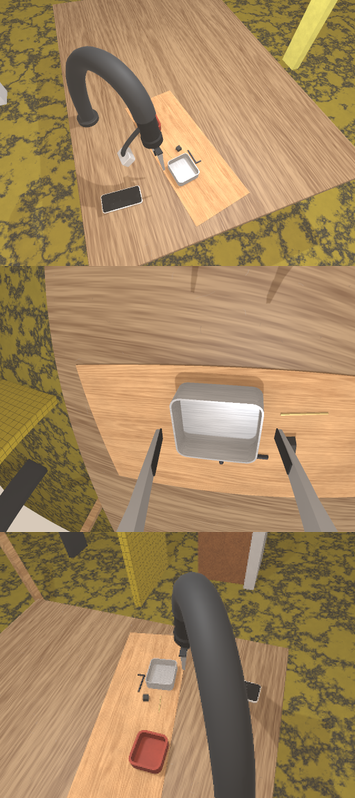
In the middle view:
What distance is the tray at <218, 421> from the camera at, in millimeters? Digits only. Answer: 285
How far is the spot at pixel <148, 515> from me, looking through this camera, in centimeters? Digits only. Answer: 51.5
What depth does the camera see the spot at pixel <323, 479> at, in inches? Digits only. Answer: 11.7
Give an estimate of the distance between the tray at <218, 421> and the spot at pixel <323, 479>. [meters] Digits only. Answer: 0.201
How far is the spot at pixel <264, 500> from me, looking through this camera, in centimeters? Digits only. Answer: 36.5
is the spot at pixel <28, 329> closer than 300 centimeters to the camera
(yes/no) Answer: yes
